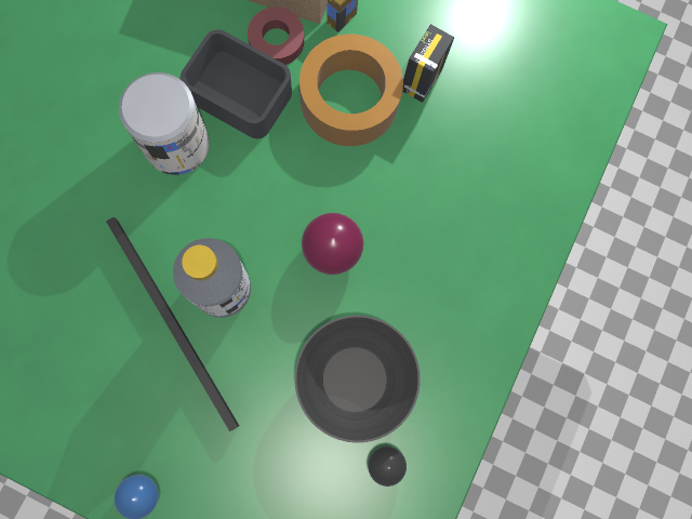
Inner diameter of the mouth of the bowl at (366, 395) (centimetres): 12.2 cm
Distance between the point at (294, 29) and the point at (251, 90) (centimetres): 8.7 cm
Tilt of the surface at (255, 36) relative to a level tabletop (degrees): 1°
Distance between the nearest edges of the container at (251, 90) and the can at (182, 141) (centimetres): 1.4 cm
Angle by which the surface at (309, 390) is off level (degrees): 60°
